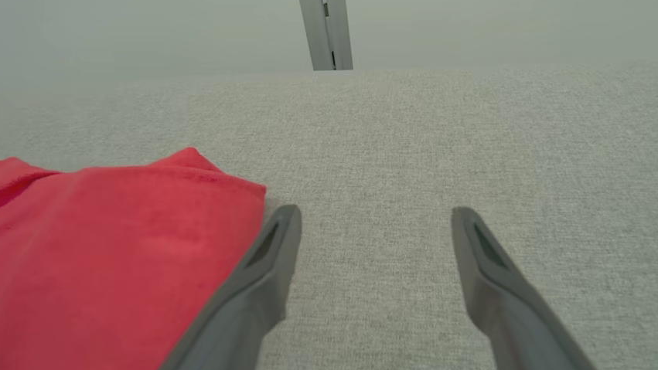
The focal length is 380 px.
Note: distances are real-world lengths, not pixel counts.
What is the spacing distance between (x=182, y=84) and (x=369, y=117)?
0.745ft

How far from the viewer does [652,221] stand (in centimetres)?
18.0

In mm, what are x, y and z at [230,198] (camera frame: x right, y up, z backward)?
(-48, -6, -192)

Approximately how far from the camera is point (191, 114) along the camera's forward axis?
1.133 ft

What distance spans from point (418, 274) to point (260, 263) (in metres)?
0.111

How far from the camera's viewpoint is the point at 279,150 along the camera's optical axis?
10.83 inches

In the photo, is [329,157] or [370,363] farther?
[329,157]

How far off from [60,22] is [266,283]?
0.860 m

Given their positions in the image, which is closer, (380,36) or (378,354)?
(378,354)

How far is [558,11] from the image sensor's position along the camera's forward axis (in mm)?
557

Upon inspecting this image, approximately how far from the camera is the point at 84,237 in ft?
0.569

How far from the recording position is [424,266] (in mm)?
181

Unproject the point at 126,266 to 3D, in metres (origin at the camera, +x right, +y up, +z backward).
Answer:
(-0.086, -0.035, -0.168)

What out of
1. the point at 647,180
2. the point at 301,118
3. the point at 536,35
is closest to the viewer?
the point at 647,180

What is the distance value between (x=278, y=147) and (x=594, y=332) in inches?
8.40

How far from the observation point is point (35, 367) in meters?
0.147

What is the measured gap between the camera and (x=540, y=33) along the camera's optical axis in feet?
1.913

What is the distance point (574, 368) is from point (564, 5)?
0.661 metres

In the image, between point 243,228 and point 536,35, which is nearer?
point 243,228

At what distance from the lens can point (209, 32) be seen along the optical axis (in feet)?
2.265

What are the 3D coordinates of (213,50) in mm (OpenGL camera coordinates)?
(-210, 245, -710)

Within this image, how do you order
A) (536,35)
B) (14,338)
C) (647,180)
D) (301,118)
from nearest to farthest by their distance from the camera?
1. (14,338)
2. (647,180)
3. (301,118)
4. (536,35)

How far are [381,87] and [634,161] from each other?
0.201m
